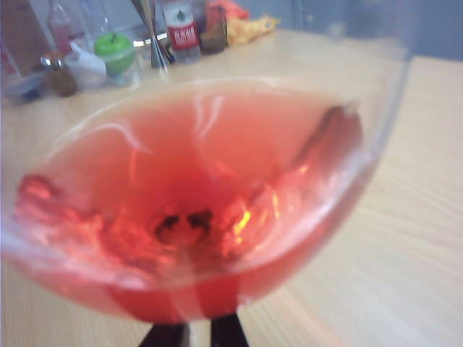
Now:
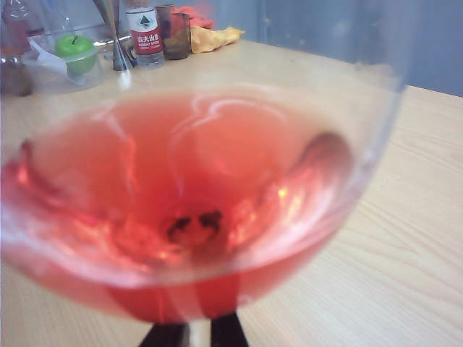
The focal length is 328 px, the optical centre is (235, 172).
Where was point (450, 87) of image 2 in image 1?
out of view
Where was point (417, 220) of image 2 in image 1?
out of view
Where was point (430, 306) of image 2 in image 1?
out of view
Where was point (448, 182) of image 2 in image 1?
out of view
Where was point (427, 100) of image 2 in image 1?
out of view
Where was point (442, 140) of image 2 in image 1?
out of view
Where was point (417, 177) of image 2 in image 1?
out of view
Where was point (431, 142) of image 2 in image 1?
out of view
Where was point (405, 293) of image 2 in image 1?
out of view
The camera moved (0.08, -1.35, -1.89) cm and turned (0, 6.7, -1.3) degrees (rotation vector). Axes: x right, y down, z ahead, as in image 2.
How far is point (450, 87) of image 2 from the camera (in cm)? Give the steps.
Match in image 1: out of view, so can't triangulate
Depth ~ 67.8 cm
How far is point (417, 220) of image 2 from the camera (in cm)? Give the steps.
Match in image 1: out of view, so can't triangulate
Depth ~ 31.1 cm
